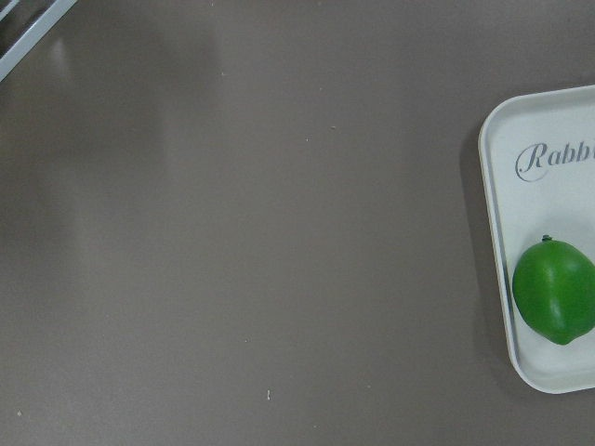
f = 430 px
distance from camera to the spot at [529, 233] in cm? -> 32.8
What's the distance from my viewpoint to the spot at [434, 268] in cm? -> 32.8
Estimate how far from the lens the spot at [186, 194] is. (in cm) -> 32.4
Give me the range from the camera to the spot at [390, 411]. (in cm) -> 32.9
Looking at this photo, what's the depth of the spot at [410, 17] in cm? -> 32.6
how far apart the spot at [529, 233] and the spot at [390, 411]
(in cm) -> 17.1
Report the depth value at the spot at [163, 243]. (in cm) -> 32.4
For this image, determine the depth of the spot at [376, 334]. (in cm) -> 32.8
